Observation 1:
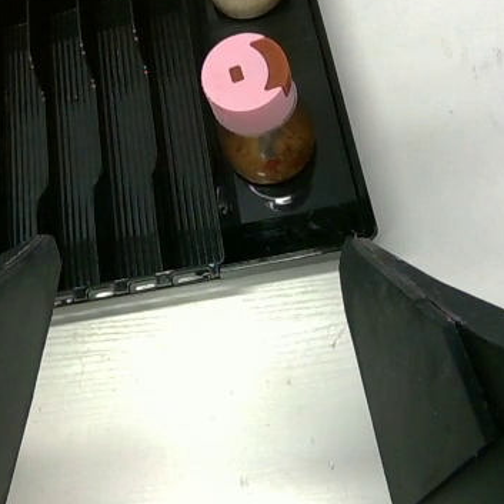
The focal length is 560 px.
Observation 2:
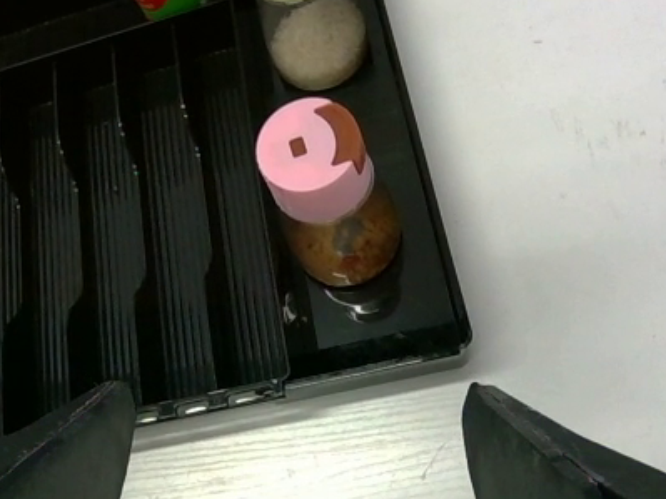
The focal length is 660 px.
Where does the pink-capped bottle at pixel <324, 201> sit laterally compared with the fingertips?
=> 1.2 cm right
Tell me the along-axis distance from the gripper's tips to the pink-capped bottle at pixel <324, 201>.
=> Around 14.3 cm
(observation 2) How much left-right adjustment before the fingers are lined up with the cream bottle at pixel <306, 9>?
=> 0.4 cm right
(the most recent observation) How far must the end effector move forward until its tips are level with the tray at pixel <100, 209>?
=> Around 24.1 cm
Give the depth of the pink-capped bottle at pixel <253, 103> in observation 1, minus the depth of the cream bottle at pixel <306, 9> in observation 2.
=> -6.4 cm
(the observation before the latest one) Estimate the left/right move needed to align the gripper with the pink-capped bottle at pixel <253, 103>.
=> 2.9 cm right
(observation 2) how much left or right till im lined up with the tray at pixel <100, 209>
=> 12.6 cm left
